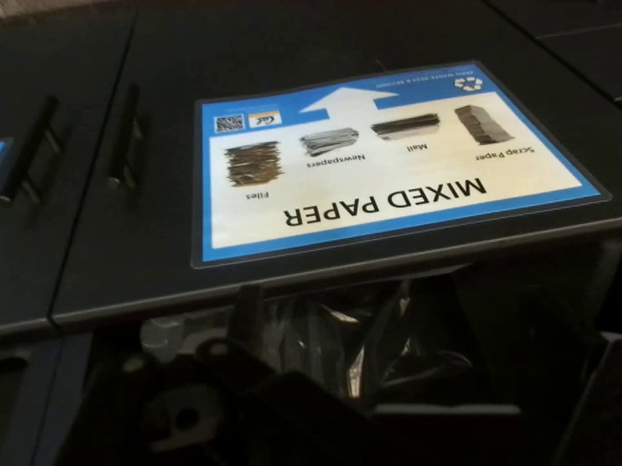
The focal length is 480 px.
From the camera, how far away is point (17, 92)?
53.4cm

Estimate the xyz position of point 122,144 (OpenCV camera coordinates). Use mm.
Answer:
(-150, -71, 377)

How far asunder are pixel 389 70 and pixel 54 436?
16.94 inches

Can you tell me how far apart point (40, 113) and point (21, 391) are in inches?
10.06

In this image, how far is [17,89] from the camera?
540 millimetres

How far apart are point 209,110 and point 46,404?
296 mm

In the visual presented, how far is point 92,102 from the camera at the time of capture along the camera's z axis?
0.50 m

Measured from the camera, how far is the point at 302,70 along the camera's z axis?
0.51 m

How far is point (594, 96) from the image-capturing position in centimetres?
42.8

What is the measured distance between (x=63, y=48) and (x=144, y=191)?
377 mm

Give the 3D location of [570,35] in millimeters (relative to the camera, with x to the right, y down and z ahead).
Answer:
(278, -212, 517)

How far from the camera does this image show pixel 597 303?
0.41 m

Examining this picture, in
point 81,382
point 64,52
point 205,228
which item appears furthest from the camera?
point 64,52

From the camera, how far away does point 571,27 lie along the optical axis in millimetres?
533

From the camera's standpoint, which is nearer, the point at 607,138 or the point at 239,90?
the point at 607,138

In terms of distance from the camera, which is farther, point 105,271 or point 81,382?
point 105,271

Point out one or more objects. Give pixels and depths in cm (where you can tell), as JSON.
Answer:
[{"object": "cabinet door", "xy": [339, 71], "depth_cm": 50.3}, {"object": "upside-down MIXED PAPER sign", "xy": [390, 174], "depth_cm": 37.1}, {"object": "bin", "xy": [545, 284]}]

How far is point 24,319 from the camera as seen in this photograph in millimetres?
297
